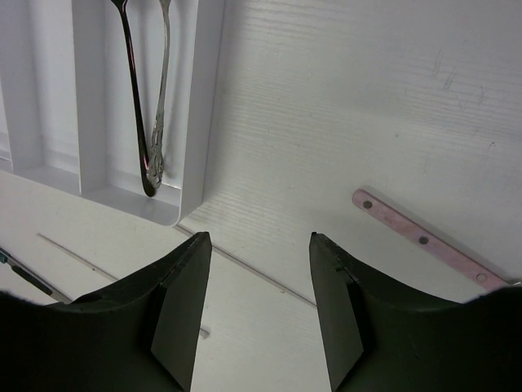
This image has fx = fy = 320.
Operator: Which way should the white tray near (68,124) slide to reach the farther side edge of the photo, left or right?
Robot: right
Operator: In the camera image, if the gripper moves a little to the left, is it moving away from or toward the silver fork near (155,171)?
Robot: toward
